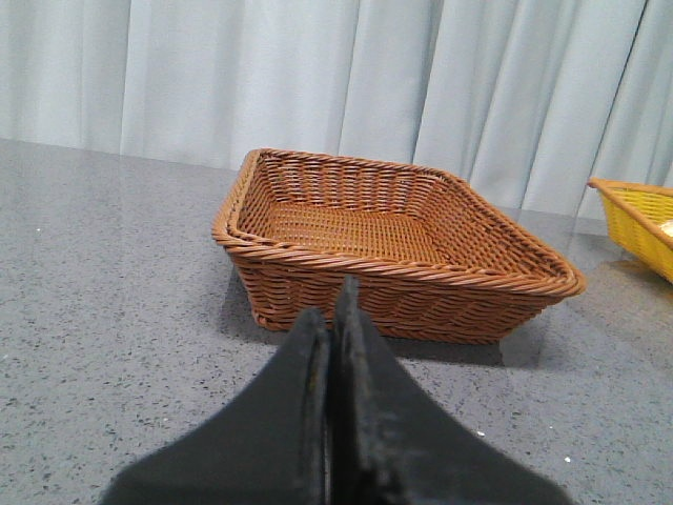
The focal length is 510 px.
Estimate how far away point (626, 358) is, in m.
0.38
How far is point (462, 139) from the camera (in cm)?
78.2
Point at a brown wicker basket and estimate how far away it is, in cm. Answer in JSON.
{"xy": [400, 276], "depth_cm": 29.9}
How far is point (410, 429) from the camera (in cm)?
6.5
